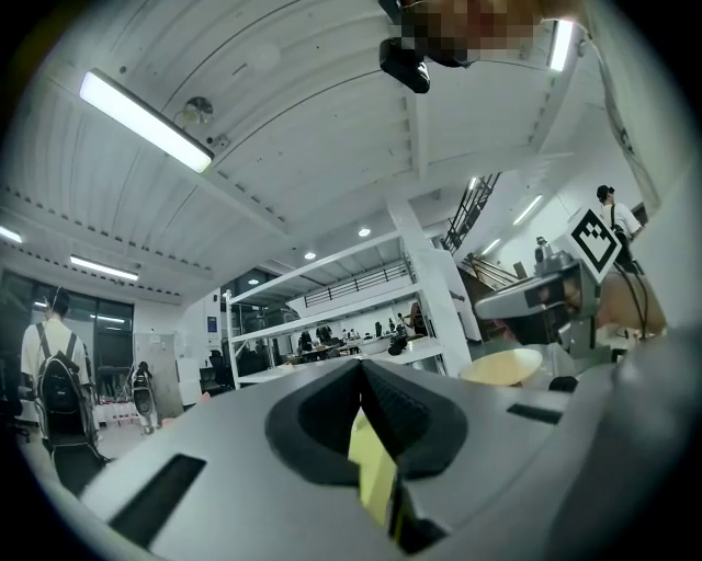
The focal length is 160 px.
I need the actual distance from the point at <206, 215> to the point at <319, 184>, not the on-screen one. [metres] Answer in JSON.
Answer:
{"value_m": 1.478}
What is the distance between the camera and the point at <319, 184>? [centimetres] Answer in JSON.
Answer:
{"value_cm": 179.1}
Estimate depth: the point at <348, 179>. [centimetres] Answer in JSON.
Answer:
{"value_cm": 181.5}
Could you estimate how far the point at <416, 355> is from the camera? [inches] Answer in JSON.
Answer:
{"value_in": 38.2}
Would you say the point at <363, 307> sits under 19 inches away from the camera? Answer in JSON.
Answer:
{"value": false}
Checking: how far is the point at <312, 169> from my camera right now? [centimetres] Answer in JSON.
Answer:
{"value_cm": 156.3}
